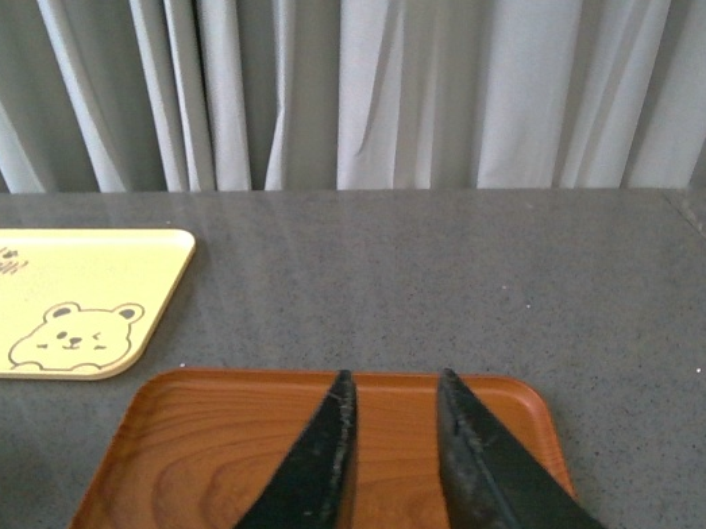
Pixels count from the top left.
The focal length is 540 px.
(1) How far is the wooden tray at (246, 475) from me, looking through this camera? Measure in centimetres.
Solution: about 35.2 cm
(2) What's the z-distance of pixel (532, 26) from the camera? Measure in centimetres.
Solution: about 58.3 cm
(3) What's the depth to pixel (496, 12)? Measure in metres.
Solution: about 0.596 m
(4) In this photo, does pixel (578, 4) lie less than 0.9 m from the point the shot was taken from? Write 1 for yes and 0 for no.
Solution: 1
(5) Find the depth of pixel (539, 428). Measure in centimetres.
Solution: about 37.8 cm
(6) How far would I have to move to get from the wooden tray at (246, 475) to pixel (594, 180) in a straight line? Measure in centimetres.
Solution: about 56.3 cm
